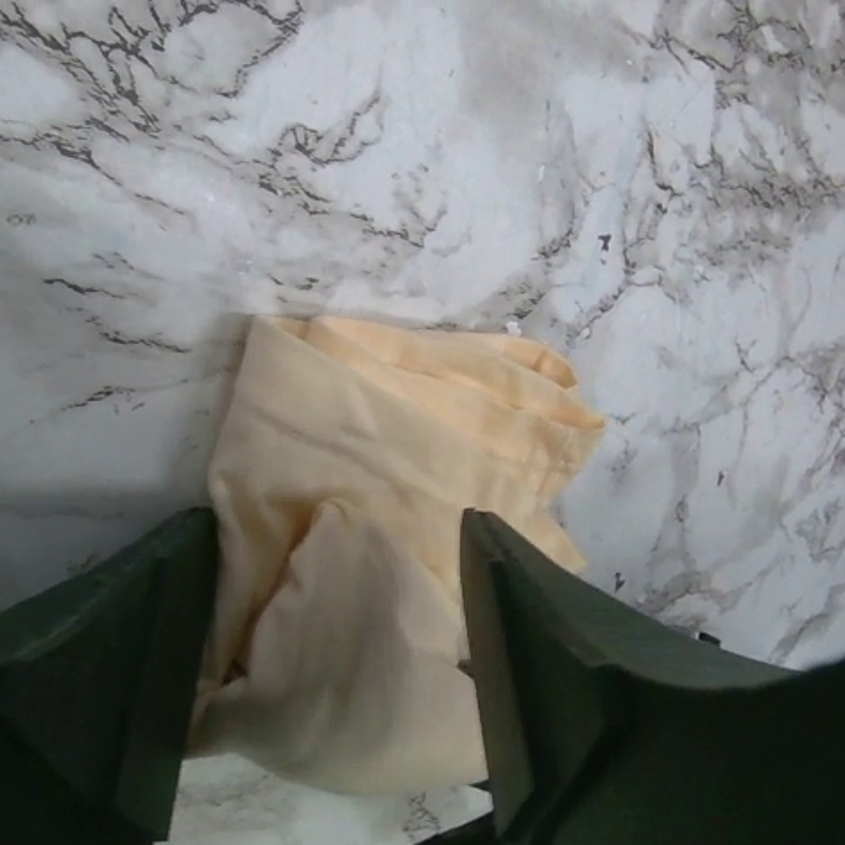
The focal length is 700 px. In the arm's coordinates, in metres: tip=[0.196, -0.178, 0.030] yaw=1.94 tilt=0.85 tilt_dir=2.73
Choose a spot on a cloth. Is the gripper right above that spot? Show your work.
Cloth: pixel (366, 430)
Where the gripper would land: (333, 527)
Offset right in the image: about 0.012 m
Offset up in the image: about 0.018 m
Image right, in the arm's axes = (cos(yaw), sin(yaw)) = (cos(1.94), sin(1.94)) = (-0.361, 0.933)
Image up, in the arm's axes = (-sin(yaw), cos(yaw)) = (-0.933, -0.361)
Move = offset right * image right + offset up * image up = 0.012 * (-0.361, 0.933) + 0.018 * (-0.933, -0.361) = (-0.021, 0.005) m
Goal = tip + move = (0.196, -0.178) + (-0.021, 0.005) = (0.175, -0.173) m
Distance to move = sqrt((-0.021)^2 + 0.005^2) = 0.022 m
Lined up (within 0.02 m)? 0.022 >= 0.02, so no
